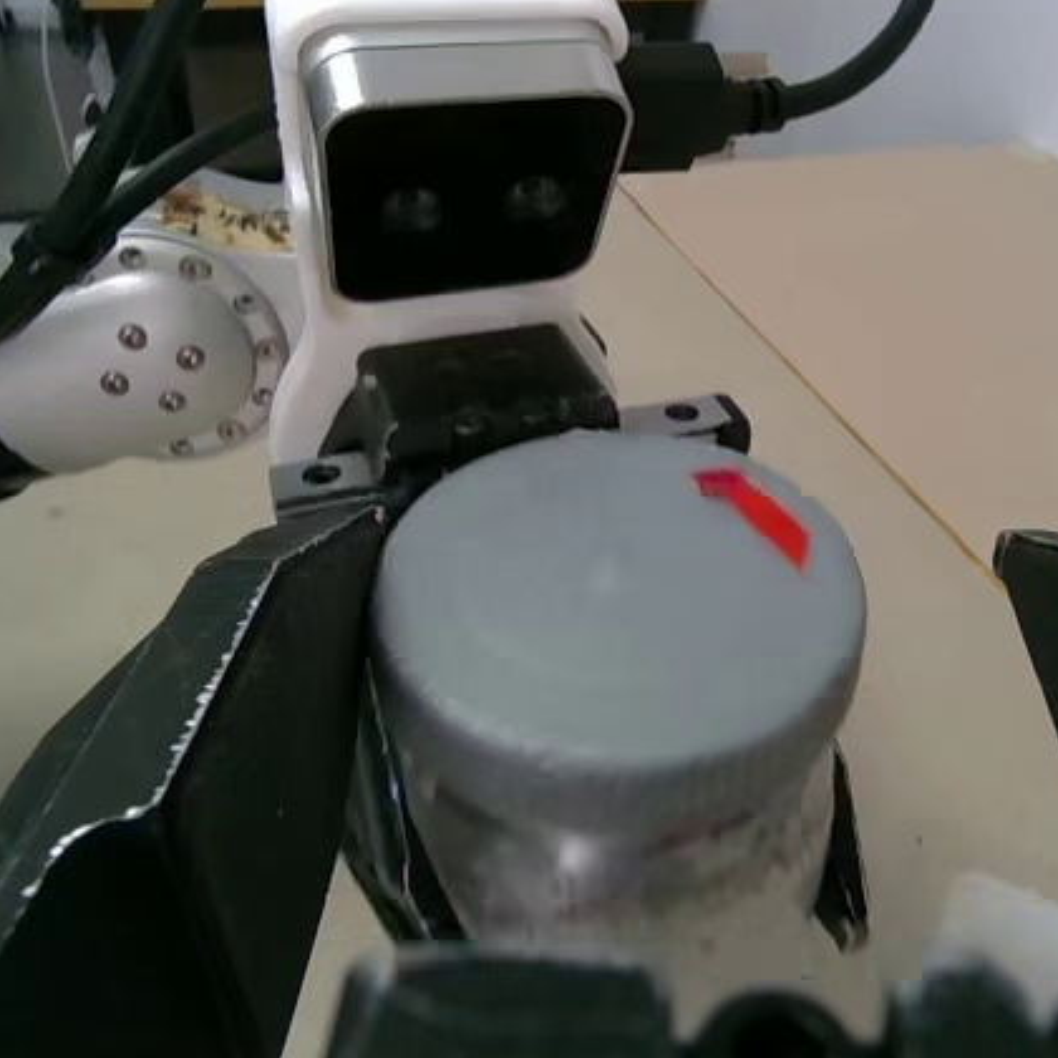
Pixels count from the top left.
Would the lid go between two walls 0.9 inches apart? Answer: no
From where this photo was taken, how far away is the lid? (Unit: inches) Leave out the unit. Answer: 3.7
